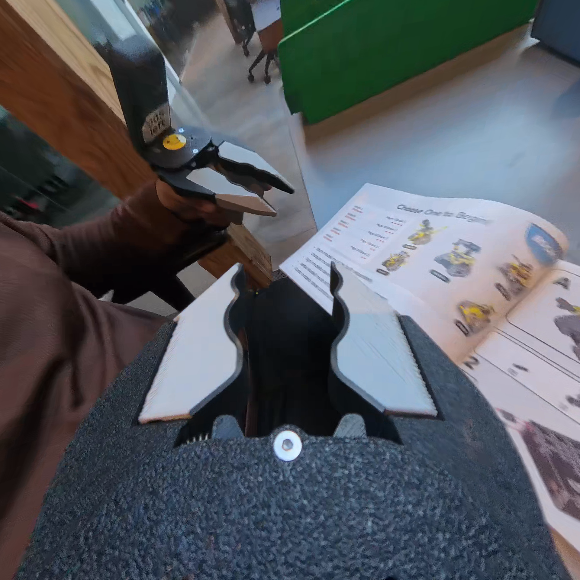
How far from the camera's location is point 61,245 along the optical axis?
0.348 meters

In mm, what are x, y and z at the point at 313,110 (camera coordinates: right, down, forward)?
(33, -253, 342)

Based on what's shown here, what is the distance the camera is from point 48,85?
49.0cm

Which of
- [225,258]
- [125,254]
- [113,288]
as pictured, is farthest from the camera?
[225,258]

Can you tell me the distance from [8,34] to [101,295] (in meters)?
0.496

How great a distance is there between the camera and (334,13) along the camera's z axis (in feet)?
0.836

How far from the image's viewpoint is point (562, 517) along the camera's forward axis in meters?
0.110

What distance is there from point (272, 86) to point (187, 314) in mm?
3020

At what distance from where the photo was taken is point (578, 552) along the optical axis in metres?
0.105

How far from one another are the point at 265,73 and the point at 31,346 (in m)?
3.169

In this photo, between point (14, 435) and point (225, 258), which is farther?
point (225, 258)

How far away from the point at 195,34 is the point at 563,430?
7.302m

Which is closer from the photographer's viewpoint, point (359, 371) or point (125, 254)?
point (359, 371)

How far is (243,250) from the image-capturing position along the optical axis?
0.954 m

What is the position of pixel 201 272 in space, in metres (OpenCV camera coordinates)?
(-0.523, -0.103, 1.445)

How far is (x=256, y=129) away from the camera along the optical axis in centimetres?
205.6

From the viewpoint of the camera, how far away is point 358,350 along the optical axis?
0.079 meters

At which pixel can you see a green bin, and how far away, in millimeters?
[392, 56], 293 millimeters
